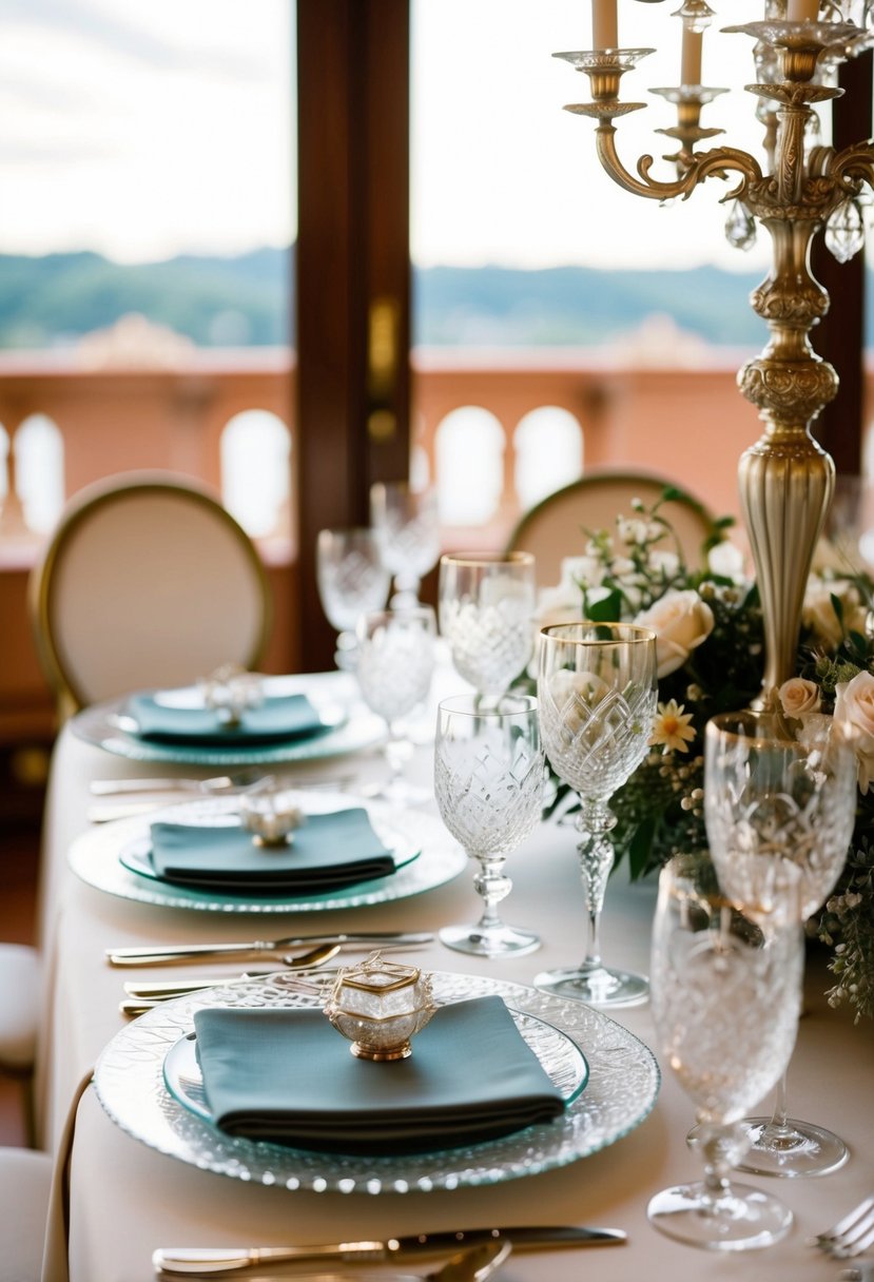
Work out which of the glass charger plate located at [406, 1172] and the ornate gold stand is closer to the camera.
=> The glass charger plate
Work out how far the point at [821, 39] is from the camera's viewpoint.
=> Approximately 4.8 ft
Calculate the distance from the crystal wine glass located at [761, 835] to the cutlery located at [379, 1247].
=> Approximately 1.0 ft
